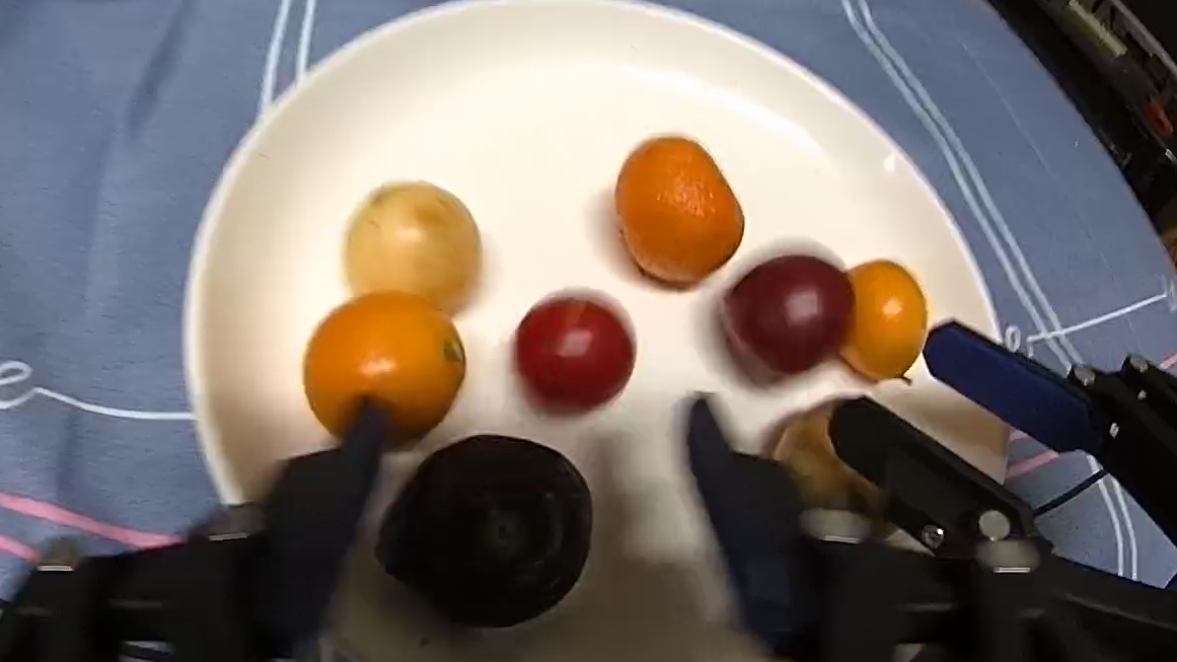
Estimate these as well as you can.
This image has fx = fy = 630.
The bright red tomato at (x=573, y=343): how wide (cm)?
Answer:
2.9 cm.
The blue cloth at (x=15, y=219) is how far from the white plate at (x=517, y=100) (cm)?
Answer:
19.8 cm.
